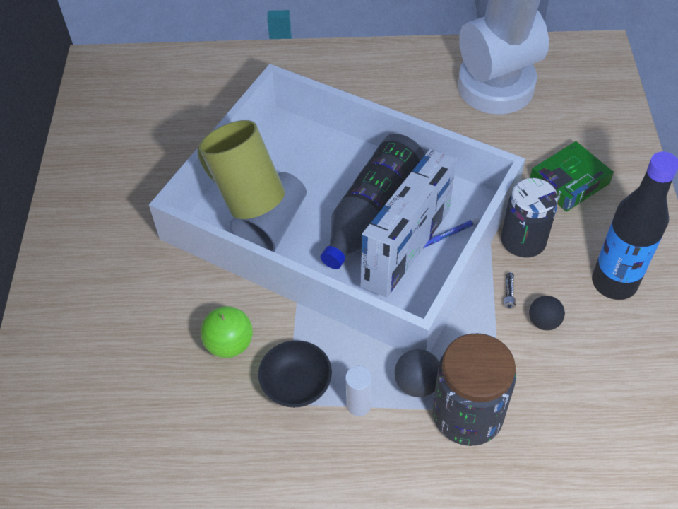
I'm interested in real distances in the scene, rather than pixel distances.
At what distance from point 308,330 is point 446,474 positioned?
9.83 inches

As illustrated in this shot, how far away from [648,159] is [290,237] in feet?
1.735

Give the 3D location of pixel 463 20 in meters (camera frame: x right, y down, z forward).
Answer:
(0.412, -0.772, 2.877)

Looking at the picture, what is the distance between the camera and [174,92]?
1355 millimetres

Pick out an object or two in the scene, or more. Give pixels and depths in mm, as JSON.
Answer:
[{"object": "ball", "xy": [417, 372], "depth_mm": 1001}, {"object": "cylinder", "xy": [359, 390], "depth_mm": 975}]

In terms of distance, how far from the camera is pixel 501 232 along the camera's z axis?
1165 mm

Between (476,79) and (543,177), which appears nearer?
(543,177)

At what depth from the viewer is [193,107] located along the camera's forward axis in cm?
133.6

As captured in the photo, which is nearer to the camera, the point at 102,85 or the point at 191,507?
the point at 191,507

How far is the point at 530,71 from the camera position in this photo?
1.314 meters

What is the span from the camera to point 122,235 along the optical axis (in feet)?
3.921

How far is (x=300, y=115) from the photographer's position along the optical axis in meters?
1.314

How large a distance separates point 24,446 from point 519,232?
0.657 meters

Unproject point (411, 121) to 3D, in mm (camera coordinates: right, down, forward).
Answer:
(100, -184, 1204)

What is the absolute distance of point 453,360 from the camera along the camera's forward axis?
3.047 ft

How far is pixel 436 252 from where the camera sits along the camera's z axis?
3.811 feet

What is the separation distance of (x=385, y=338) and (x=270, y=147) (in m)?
0.367

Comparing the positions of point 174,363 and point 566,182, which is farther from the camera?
point 566,182
